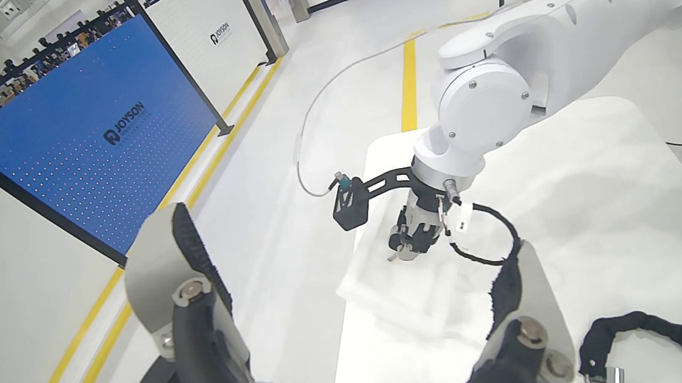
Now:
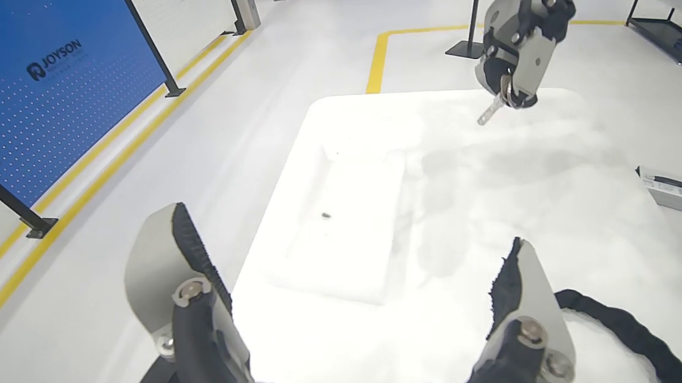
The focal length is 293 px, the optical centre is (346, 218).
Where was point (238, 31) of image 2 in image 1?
[270, 60]
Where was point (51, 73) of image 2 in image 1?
[124, 136]
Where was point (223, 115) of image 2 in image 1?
[272, 146]
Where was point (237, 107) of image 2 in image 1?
[284, 136]
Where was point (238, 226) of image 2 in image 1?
[305, 250]
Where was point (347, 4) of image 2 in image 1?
[367, 12]
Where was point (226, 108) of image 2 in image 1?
[273, 138]
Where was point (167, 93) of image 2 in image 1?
[219, 132]
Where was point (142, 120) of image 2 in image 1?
[202, 161]
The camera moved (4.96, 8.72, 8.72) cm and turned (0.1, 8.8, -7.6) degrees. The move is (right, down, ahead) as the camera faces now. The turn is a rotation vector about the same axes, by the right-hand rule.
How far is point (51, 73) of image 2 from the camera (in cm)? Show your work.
In image 1: (124, 136)
Lens distortion: too large to triangulate
Depth by eye ≈ 161.3 cm
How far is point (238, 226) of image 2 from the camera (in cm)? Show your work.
In image 1: (305, 250)
Lens distortion: small
With the camera's turn undone = (305, 250) rotated by (-0.1, -8.8, 7.6) degrees = (254, 243)
Disparity in y = 243 − 226 = 17 px
Pixels from centre = 243 − 218 = 25 px
Depth = (focal length × move down − pixels from centre × move ahead) ÷ disparity = (293 × 8.72 − 25 × 8.72) ÷ 17 = (2554.96 − 218) ÷ 17 = 2336.96 ÷ 17 = 137.5 cm
